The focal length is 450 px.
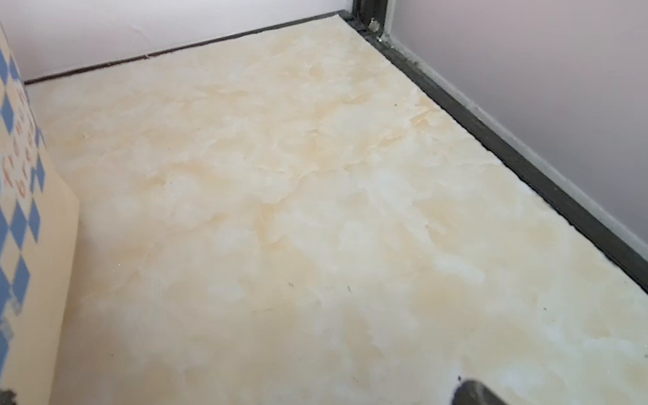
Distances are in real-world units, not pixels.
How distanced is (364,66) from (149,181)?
22.3cm

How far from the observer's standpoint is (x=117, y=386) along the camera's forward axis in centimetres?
20.5

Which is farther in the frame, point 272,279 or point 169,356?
point 272,279

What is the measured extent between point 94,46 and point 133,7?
5.9cm

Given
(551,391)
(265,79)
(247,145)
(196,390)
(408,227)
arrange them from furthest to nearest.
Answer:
(265,79) > (247,145) > (408,227) > (551,391) > (196,390)

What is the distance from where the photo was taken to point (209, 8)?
1.553ft

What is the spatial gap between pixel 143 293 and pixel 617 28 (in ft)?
1.088

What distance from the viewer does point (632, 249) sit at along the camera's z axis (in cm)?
35.7

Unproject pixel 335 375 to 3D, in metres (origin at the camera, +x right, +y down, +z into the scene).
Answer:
(0.003, 0.075, 0.225)

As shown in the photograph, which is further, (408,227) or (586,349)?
(408,227)

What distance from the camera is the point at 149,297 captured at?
0.238 metres

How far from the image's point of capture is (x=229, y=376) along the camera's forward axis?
21.7cm

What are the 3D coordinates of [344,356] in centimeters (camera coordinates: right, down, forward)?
(0.7, 6.9, 23.1)

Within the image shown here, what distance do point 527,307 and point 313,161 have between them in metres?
0.149

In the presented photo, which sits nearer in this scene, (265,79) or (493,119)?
(265,79)

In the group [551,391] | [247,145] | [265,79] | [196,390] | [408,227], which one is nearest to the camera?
[196,390]

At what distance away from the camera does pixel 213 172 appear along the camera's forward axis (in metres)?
0.309

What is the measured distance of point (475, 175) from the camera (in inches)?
12.83

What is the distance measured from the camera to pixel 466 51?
1.447ft

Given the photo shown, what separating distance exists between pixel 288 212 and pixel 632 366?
179 millimetres

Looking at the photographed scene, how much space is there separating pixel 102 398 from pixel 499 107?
1.236ft

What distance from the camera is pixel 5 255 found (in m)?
0.148

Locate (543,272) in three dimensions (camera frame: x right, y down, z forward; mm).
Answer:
(115, 34, 278)
